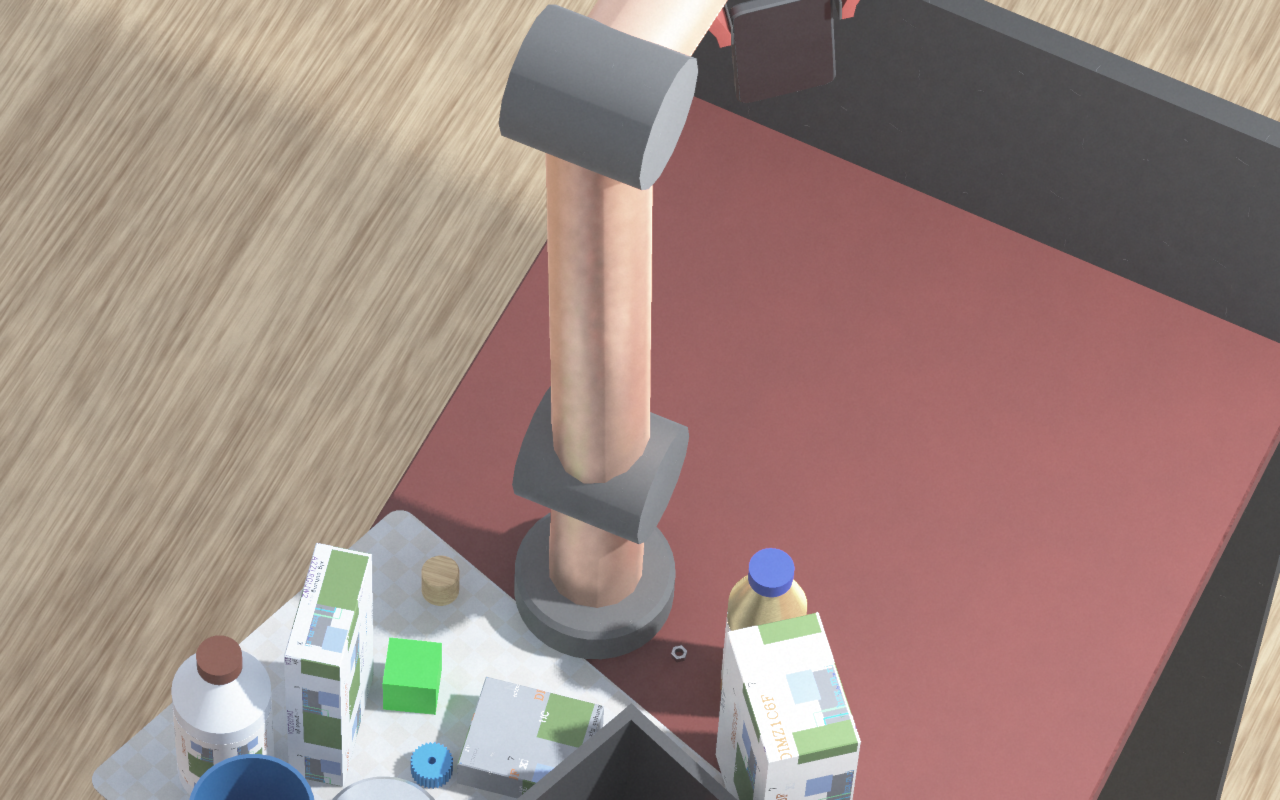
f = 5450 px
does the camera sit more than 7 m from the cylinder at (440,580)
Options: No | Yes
No
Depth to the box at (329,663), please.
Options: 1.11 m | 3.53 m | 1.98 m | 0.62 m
3.53 m
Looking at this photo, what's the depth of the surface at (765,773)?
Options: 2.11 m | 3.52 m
3.52 m
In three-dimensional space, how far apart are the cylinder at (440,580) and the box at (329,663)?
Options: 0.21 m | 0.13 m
0.21 m
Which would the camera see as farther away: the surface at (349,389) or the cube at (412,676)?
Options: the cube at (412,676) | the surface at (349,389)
the surface at (349,389)
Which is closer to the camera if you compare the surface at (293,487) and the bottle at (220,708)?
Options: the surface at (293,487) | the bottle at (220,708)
the bottle at (220,708)
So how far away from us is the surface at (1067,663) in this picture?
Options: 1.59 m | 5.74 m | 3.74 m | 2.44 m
3.74 m
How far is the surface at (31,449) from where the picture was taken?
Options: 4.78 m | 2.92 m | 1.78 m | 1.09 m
4.78 m
